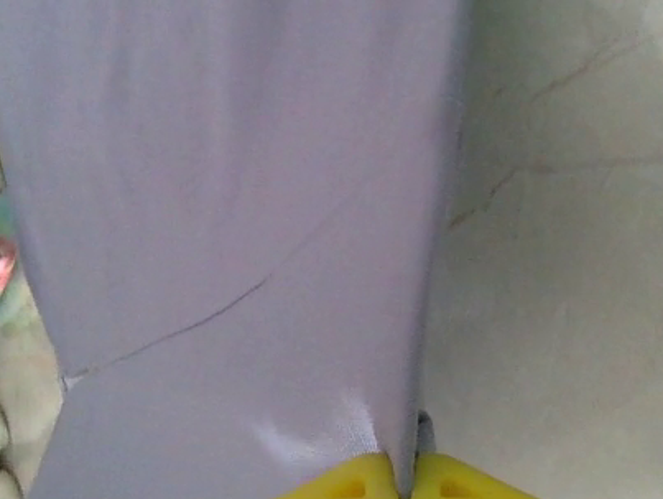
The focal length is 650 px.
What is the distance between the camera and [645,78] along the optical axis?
0.117 m

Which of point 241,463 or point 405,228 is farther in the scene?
point 241,463

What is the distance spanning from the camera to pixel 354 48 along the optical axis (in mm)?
171

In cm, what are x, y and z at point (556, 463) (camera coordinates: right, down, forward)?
(5.3, 5.1, 14.8)

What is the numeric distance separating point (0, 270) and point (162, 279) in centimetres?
22.8

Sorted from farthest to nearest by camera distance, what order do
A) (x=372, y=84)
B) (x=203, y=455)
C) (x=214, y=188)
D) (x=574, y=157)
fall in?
(x=203, y=455) > (x=214, y=188) > (x=372, y=84) > (x=574, y=157)

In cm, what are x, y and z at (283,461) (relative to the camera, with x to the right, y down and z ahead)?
(-1.6, 7.4, 22.9)

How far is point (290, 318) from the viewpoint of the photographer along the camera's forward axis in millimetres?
213

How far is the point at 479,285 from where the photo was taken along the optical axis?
15.7 centimetres

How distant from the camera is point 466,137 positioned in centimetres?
15.2

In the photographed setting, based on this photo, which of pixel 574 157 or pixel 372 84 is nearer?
pixel 574 157

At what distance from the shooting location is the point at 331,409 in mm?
204

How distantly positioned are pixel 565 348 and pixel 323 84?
9.7 cm

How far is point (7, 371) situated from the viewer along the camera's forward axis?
57.0cm

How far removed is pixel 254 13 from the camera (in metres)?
0.201

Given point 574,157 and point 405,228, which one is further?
point 405,228

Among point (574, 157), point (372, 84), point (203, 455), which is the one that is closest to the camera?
point (574, 157)

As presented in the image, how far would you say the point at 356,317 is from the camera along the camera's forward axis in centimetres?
18.8

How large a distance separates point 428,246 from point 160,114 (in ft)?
0.466

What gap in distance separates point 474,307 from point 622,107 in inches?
2.39

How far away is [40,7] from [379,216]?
25.3 centimetres

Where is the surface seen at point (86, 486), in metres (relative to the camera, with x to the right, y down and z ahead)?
(-0.131, 0.127, 0.359)

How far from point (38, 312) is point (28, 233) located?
2.05 inches
